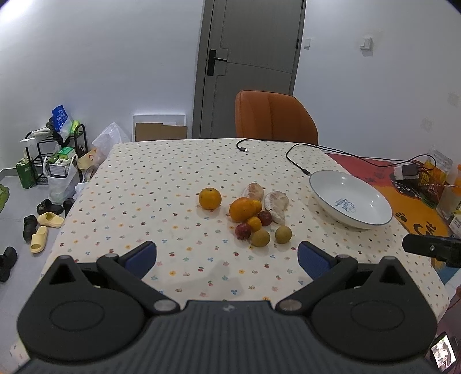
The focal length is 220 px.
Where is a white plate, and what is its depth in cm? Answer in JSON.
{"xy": [354, 203], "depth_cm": 43.9}
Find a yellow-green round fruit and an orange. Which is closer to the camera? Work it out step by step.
Yellow-green round fruit: pixel (284, 234), depth ~ 31.6 cm
Orange: pixel (210, 199), depth ~ 36.0 cm
Depths: 31.6 < 36.0
Closer to the camera: yellow-green round fruit
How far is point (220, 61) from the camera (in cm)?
153.5
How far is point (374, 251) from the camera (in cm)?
31.7
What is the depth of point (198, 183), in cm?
44.4
